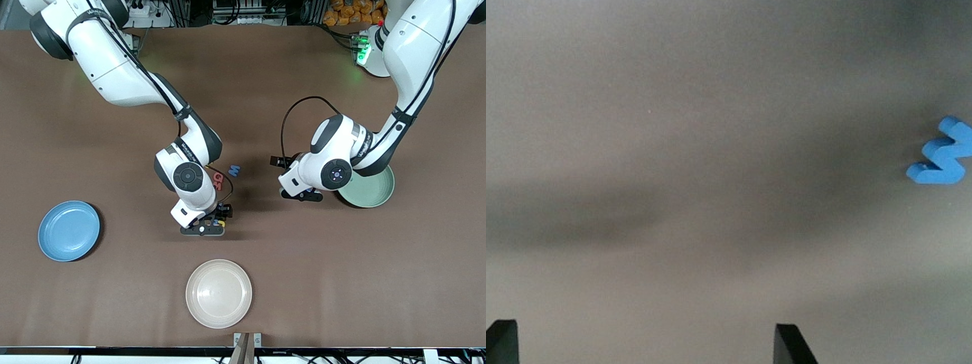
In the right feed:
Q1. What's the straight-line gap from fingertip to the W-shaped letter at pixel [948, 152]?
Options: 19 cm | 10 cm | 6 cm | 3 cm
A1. 19 cm

